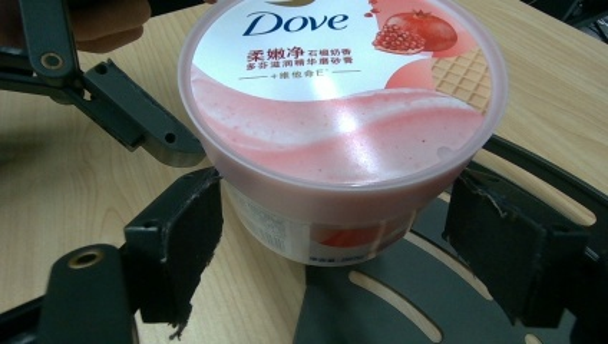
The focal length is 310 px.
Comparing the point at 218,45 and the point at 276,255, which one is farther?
the point at 276,255

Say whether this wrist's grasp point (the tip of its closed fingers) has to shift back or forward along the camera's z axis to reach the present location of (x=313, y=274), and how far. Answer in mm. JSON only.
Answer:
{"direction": "forward", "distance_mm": 71}

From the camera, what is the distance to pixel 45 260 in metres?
0.195

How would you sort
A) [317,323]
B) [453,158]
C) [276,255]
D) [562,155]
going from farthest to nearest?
[562,155] → [276,255] → [317,323] → [453,158]

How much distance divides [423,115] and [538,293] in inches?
1.74

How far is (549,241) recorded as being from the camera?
0.061 metres

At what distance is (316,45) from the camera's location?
0.265ft

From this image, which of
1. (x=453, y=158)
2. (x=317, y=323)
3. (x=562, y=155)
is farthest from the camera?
(x=562, y=155)

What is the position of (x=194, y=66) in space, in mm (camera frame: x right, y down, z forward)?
(-28, -27, 79)

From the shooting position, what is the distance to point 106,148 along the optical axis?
24.9cm

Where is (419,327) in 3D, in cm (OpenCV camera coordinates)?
(6.2, 8.3, 16.5)

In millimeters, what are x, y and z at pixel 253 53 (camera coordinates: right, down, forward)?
(-13, -30, 80)

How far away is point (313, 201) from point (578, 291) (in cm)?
5.6

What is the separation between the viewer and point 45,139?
25.7 centimetres

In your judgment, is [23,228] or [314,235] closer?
[314,235]

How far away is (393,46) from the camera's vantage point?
7.9cm

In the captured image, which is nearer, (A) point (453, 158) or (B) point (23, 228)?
(A) point (453, 158)

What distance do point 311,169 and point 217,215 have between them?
0.124 feet

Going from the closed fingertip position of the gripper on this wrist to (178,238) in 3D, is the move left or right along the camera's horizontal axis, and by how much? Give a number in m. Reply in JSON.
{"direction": "left", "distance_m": 0.034}

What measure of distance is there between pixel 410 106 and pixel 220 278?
0.158m

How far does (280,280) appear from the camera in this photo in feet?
0.603

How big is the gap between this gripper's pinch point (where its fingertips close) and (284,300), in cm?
9.5

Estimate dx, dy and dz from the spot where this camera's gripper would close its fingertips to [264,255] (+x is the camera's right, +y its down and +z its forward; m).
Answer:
(-0.033, 0.046, 0.080)

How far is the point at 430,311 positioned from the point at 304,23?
6.33 inches

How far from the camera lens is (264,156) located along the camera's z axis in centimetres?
6.4

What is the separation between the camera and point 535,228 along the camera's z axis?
63 millimetres

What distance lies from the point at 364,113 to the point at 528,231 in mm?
42
